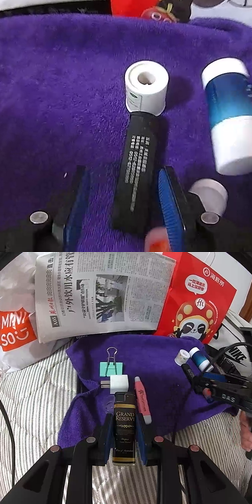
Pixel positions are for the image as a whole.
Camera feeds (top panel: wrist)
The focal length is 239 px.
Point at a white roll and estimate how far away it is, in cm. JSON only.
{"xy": [145, 87], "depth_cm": 15.0}
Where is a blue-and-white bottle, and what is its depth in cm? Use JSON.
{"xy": [235, 115], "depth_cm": 13.1}
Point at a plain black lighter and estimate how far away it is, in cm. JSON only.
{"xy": [137, 171], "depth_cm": 14.0}
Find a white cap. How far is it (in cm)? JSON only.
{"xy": [210, 193], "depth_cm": 11.8}
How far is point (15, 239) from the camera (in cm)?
6.3
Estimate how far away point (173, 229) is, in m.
0.082
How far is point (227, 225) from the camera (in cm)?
7.0
